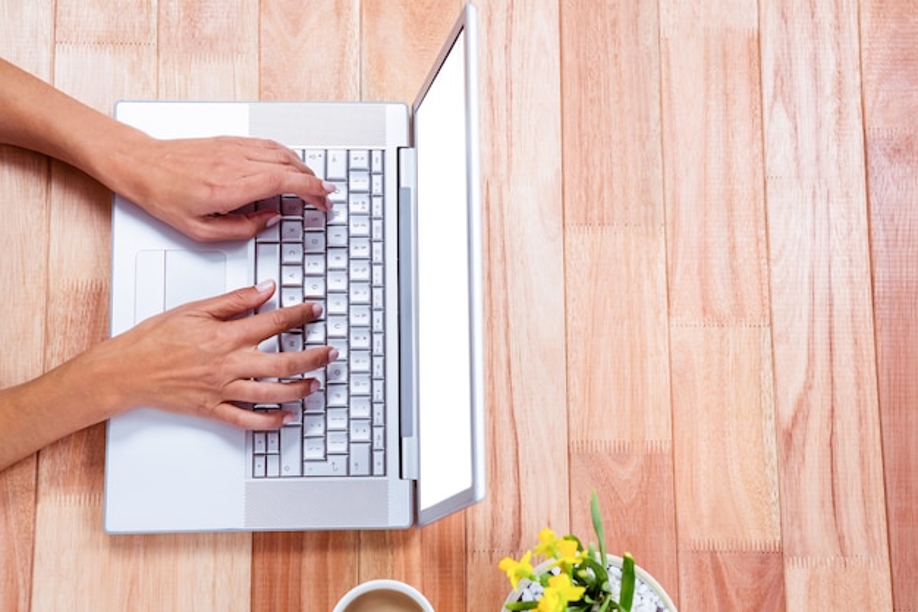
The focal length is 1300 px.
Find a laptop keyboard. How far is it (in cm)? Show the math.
Position in the image: (345, 323)
Edge pixels: (324, 473), (336, 150)
Apparent size = √((336 - 324)² + (473 - 150)²) = 323 px
Physical size ≈ 26.1 cm
Depth = focal length · physical size / apparent size = 1300 · 26.1 / 323 = 105.0 cm
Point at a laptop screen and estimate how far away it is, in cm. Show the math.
Position in the image: (449, 288)
Edge pixels: (445, 512), (467, 28)
Apparent size = √((467 - 445)² + (512 - 28)²) = 484 px
Physical size ≈ 35.5 cm
Depth = focal length · physical size / apparent size = 1300 · 35.5 / 484 = 95.4 cm
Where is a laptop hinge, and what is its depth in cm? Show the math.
Position in the image: (408, 313)
Edge pixels: (408, 148), (408, 477)
Apparent size = 477 - 148 = 329 px
Physical size ≈ 26.6 cm
Depth = focal length · physical size / apparent size = 1300 · 26.6 / 329 = 105.1 cm
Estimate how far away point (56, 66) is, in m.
1.107
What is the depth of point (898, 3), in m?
1.152
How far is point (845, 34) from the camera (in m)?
1.151
